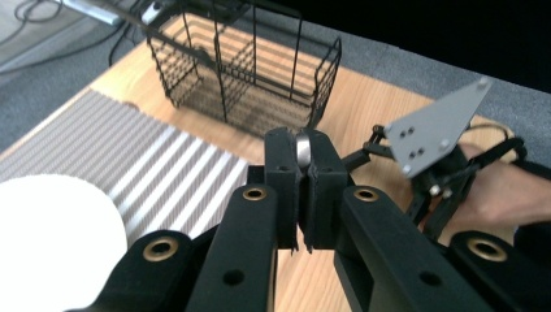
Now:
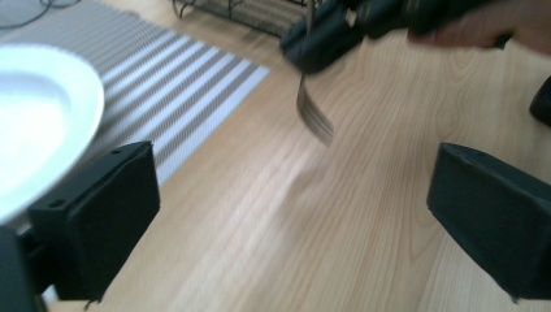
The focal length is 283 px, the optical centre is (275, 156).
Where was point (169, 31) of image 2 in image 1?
[169, 126]
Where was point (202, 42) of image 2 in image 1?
[200, 138]
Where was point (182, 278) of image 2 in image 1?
out of view
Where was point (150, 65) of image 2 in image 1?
[156, 170]
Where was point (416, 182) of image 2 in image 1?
hidden
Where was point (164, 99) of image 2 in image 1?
[174, 210]
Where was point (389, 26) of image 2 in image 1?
moved
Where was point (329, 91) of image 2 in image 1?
hidden
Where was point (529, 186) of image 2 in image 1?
on the gripper
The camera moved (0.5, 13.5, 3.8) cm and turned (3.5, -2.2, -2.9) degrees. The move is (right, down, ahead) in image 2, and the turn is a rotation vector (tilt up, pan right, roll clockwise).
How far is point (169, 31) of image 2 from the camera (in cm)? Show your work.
In image 1: (169, 126)
Lens distortion: small
Corrected for the turn = (169, 126) rotated by (-3.5, 2.2, 2.9) degrees = (183, 139)
Parallax in y = 139 - 31 = 108 px
Pixels from centre = 139 - 156 = -17 px
Depth = (focal length · move down - pixels from centre · move ahead) / parallax = (283 · 13.5 - (-17) · 3.8) / 108 = (3820.5 - (-64.6)) / 108 = 3885.1 / 108 = 36.0 cm
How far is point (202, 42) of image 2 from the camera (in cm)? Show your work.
In image 1: (200, 138)
Lens distortion: small
Corrected for the turn = (200, 138) rotated by (-3.5, 2.2, 2.9) degrees = (212, 152)
Parallax in y = 152 - 42 = 110 px
Pixels from centre = 152 - 156 = -4 px
Depth = (focal length · move down - pixels from centre · move ahead) / parallax = (283 · 13.5 - (-4) · 3.8) / 110 = (3820.5 - (-15.2)) / 110 = 3835.7 / 110 = 34.9 cm
